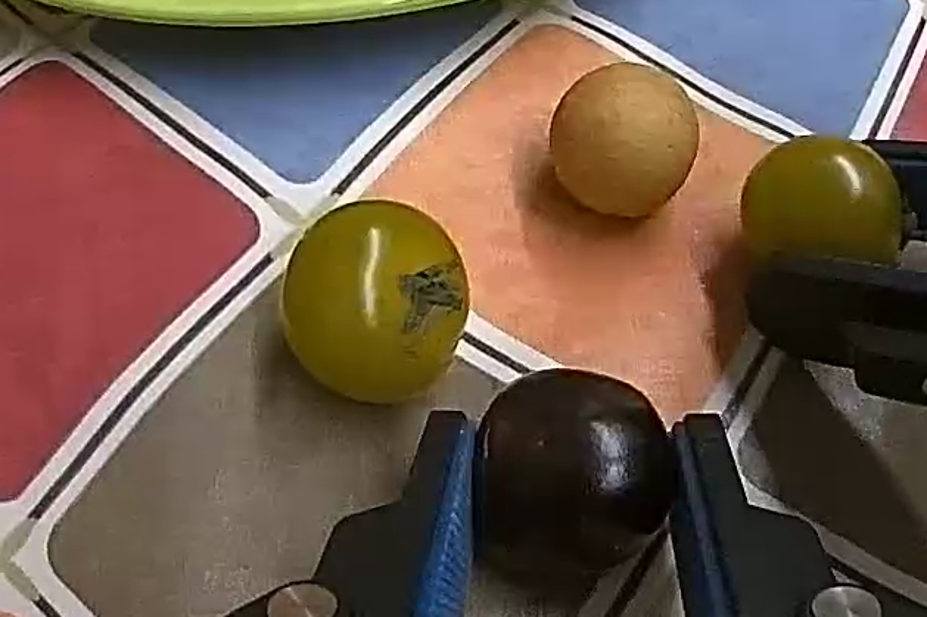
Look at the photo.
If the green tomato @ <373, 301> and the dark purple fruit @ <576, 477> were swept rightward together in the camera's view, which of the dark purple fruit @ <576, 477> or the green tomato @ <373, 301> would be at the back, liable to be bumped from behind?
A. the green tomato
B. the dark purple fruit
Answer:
A. the green tomato
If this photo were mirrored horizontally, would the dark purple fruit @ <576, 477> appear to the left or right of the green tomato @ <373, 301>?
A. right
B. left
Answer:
B. left
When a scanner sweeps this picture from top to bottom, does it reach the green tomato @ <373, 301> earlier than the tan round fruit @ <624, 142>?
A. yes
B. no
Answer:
B. no
